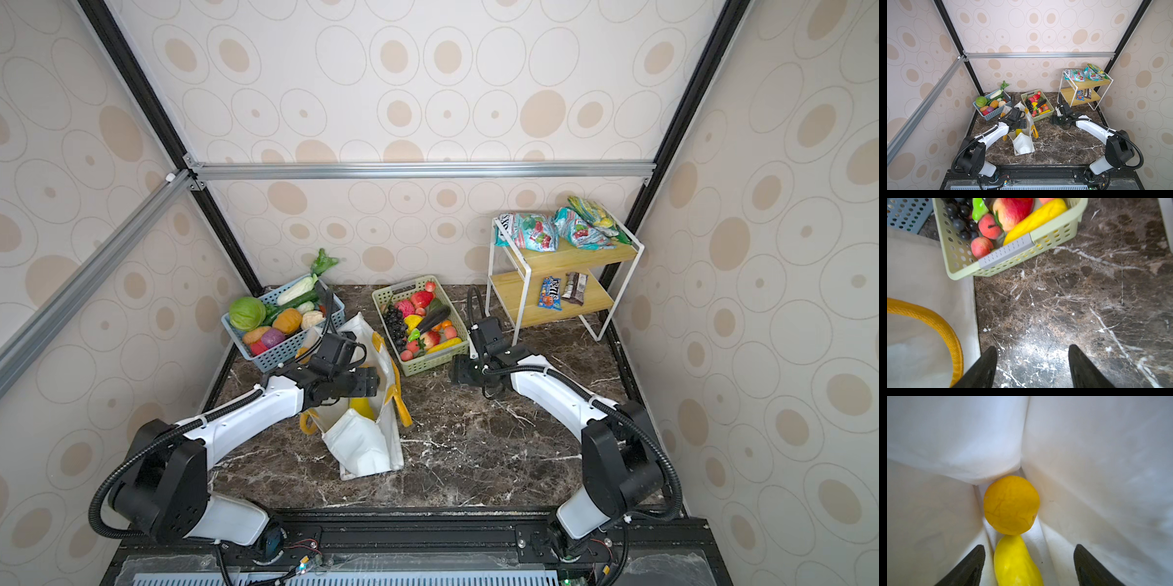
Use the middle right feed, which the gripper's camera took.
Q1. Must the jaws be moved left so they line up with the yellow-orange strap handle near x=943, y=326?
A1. Yep.

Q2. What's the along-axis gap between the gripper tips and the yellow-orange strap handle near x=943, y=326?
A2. 60 mm.

